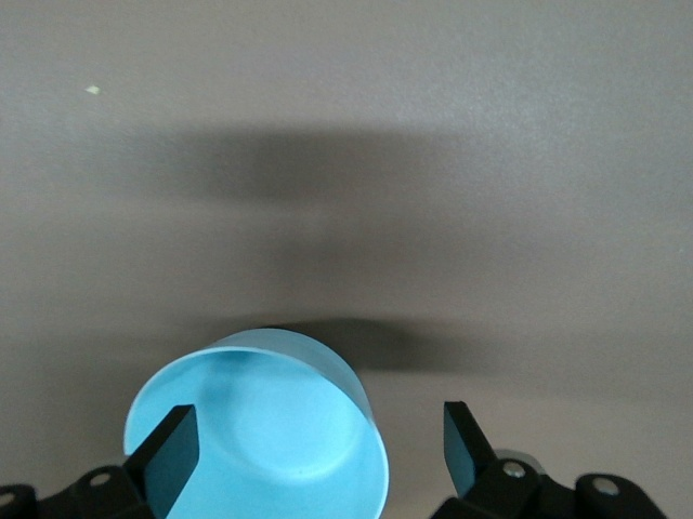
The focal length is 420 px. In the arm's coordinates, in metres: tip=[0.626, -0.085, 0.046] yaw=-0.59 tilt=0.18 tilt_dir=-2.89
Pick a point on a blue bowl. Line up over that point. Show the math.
Blue bowl: at (260, 438)
Where the gripper would land: (335, 365)
Gap right in the image ≈ -0.046 m
Gap up in the image ≈ -0.056 m
Image right, in the arm's axes = (cos(yaw), sin(yaw)) = (cos(-0.59), sin(-0.59)) = (0.831, -0.556)
Image up, in the arm's axes = (-sin(yaw), cos(yaw)) = (0.556, 0.831)
Move = gap right · image right + gap up · image up = -0.046 · (0.831, -0.556) + (-0.056) · (0.556, 0.831) = (-0.069, -0.021) m
Goal = tip + move = (0.626, -0.085) + (-0.069, -0.021) = (0.557, -0.106) m
Length of the move = √((-0.069)² + (-0.021)²) = 0.072 m
Already lined up (within 0.02 m)? 0.072 ≥ 0.02, so no
